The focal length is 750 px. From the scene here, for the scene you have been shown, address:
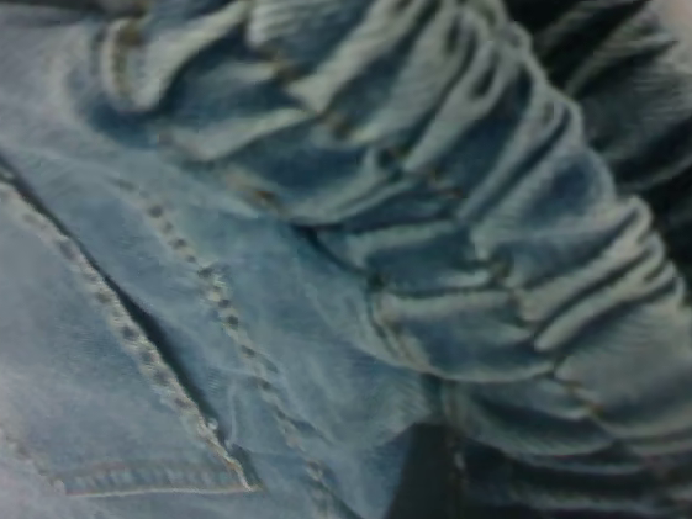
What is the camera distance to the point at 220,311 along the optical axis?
0.161 m

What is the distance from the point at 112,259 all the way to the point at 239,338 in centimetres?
4.0

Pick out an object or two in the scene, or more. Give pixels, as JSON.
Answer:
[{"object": "ruffled waistband", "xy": [503, 208]}]

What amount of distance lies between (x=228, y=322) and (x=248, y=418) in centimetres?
3.2

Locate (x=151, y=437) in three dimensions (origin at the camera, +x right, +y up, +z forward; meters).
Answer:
(-0.056, -0.051, 0.215)

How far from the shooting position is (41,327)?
0.698 feet

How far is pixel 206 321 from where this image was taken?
0.168 m

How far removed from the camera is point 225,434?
192mm

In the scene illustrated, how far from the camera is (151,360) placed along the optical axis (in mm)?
191

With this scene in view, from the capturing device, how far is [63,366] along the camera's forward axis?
0.218 meters

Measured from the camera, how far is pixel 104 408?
0.221 metres

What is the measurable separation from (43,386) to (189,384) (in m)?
0.067

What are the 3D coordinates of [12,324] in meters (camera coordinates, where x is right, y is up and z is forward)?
(-0.097, -0.019, 0.221)

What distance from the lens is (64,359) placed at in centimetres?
21.5
